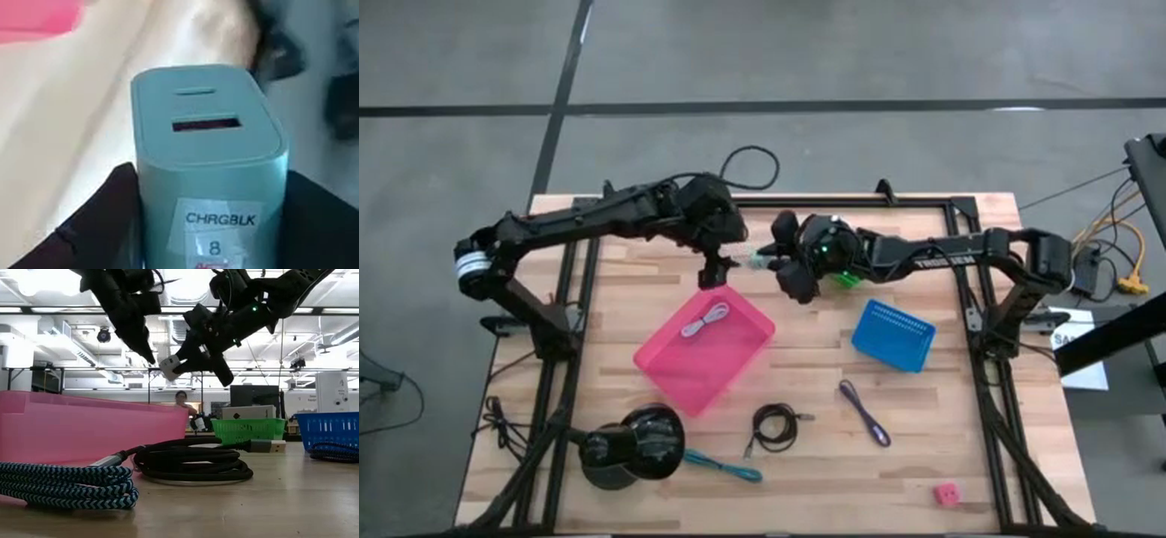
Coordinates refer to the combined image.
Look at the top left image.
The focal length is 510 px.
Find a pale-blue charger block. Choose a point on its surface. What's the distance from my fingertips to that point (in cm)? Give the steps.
Where the fingertips would meet: at (216, 197), depth ≈ 10.9 cm
Pale-blue charger block: at (202, 203), depth ≈ 8.4 cm
Ahead = object depth − fingertip depth = 8.4 − 10.9 = -2.5 cm
Right of the fingertips ≈ -0.5 cm
Down from the fingertips ≈ -0.3 cm
Straight-line distance = √(ahead² + right² + down²) = √((-2.5)² + (-0.5)² + (-0.3)²) = 2.6 cm
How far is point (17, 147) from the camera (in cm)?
27.2
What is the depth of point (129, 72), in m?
0.362
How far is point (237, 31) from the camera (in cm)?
51.8
